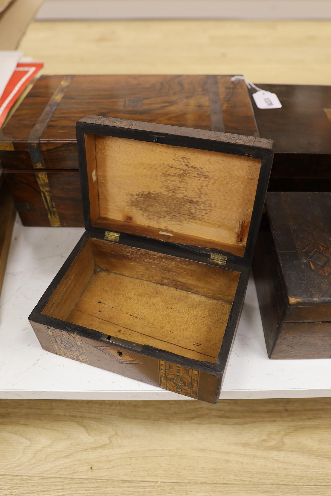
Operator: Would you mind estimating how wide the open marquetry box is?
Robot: 8.7 inches
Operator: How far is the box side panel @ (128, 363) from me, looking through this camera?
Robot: 28.6 inches
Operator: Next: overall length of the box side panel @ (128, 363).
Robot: 9.0 inches
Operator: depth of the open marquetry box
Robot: 32.5 inches
